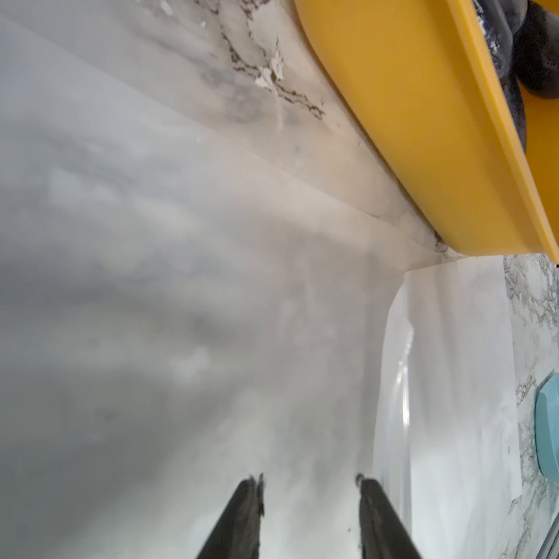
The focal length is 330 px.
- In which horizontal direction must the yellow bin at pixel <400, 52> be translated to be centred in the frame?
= left
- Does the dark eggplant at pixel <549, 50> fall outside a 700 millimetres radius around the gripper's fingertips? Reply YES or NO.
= NO
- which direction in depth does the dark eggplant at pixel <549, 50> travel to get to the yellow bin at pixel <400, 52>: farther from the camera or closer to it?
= closer
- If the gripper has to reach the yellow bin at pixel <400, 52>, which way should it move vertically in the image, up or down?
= up
